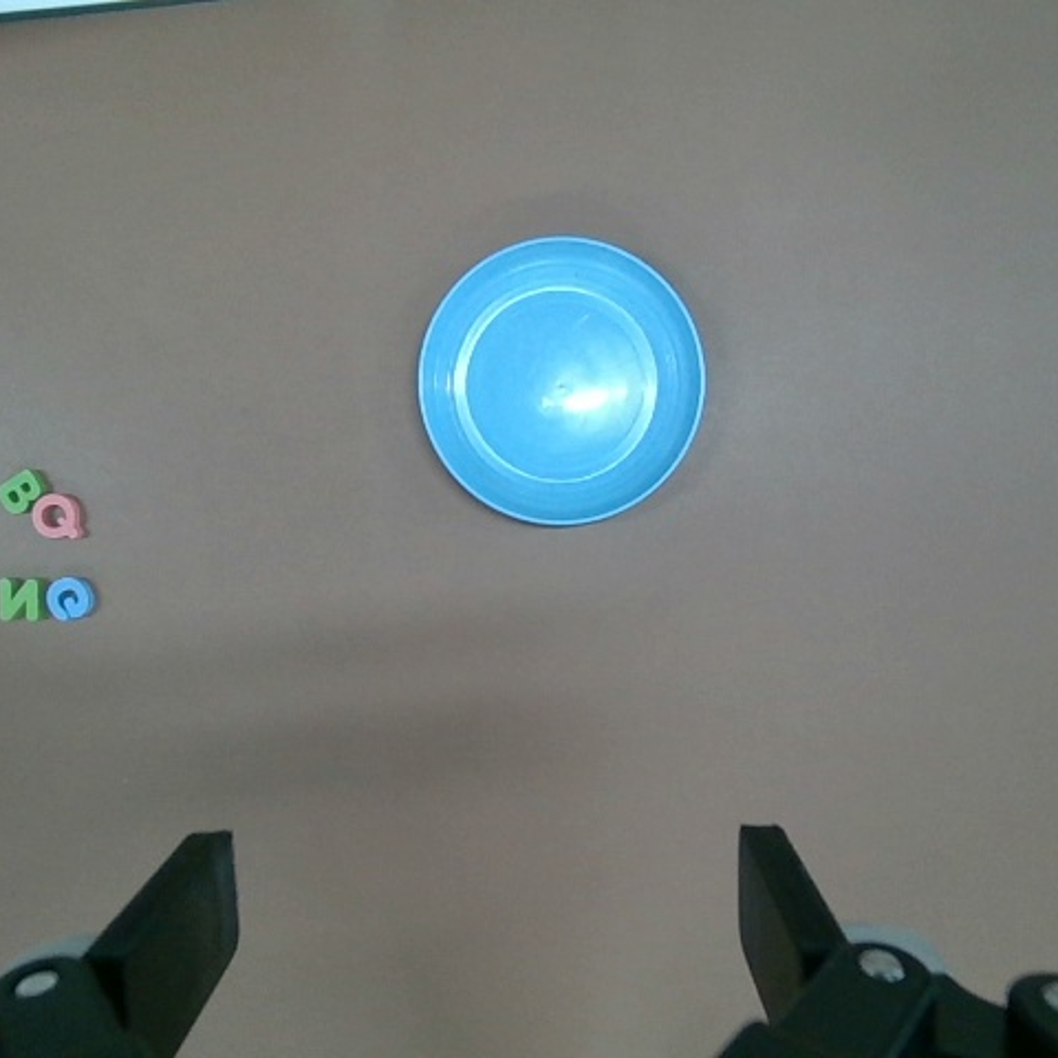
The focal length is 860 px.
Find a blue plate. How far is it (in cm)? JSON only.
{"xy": [560, 353], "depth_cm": 60.2}
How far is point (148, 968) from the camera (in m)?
0.12
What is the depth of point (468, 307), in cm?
59.4
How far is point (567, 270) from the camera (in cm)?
59.3
